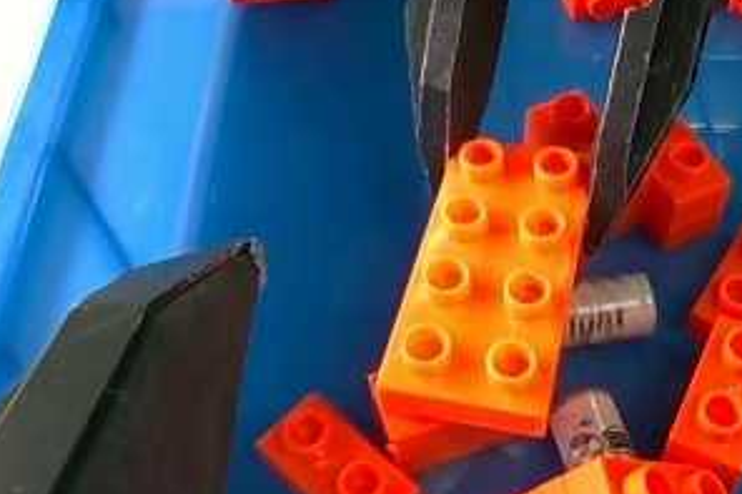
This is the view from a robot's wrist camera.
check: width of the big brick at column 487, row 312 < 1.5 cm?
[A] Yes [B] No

B

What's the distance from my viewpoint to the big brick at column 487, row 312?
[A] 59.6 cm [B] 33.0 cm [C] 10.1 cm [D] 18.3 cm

D

